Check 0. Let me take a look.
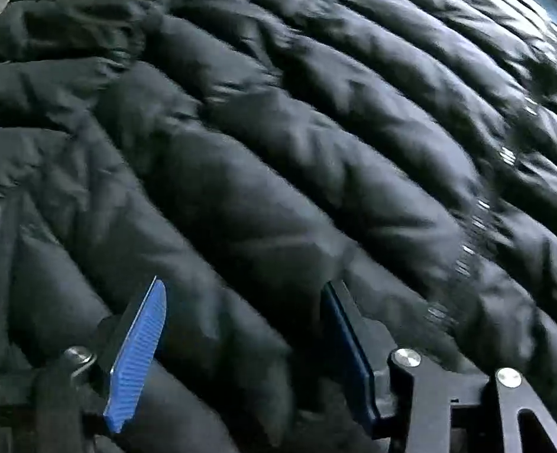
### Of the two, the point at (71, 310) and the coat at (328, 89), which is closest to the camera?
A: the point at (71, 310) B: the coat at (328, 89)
A

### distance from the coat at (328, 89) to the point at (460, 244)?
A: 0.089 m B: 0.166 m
A

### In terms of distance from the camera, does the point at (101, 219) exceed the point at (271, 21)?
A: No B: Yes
A

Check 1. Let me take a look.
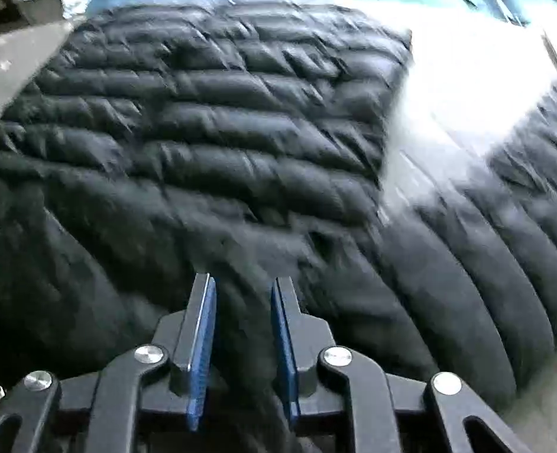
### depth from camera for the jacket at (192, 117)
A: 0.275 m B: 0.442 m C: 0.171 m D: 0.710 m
A

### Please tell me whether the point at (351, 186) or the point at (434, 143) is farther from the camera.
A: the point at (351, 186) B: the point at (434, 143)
B

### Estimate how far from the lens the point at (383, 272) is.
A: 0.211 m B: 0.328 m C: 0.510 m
A

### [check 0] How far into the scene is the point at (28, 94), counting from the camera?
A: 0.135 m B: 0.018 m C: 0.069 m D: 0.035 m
A

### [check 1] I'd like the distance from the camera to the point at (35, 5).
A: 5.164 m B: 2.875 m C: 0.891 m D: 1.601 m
C

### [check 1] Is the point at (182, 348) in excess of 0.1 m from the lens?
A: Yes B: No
B

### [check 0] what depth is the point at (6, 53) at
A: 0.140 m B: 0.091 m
A

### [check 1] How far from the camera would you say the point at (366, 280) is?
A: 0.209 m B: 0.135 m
A

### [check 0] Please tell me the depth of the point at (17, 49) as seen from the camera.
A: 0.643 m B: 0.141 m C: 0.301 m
B

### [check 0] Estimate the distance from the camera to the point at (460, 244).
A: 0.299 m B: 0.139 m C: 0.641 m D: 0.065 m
B

